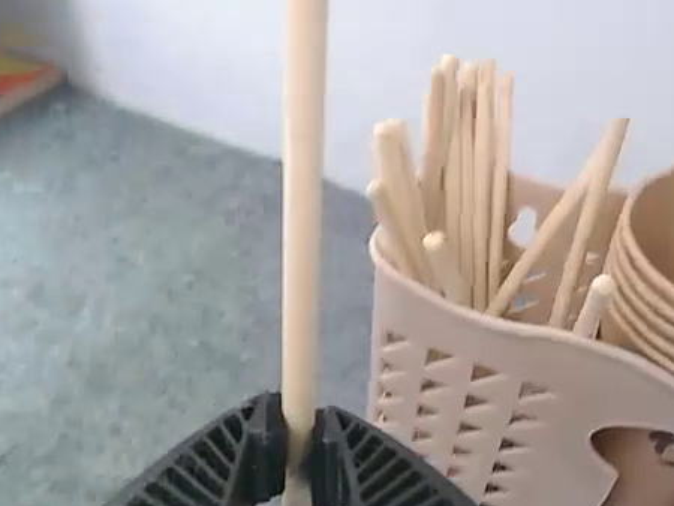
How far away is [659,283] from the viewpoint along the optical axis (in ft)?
0.563

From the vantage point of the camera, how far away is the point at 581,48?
0.359 metres

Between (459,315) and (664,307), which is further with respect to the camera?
(459,315)

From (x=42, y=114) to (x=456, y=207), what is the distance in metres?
0.423

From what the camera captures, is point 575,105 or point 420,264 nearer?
point 420,264

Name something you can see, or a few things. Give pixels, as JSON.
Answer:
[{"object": "upright chopstick", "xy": [306, 211]}]

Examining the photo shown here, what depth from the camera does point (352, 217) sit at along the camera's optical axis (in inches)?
18.38

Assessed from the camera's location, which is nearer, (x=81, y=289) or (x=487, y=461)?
(x=487, y=461)

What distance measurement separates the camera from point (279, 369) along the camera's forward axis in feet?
1.212

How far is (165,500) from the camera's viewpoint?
9.5 cm

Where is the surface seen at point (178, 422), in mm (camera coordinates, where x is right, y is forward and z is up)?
(-80, 342, -87)

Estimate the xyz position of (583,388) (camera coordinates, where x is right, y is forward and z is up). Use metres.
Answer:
(0.072, 0.194, -0.039)

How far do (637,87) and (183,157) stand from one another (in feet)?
1.019

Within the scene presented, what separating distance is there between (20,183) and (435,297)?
380 millimetres

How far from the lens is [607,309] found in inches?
7.63

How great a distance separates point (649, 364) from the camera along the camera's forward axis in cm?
17.9

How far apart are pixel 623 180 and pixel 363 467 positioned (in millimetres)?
339

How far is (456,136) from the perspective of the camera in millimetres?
227
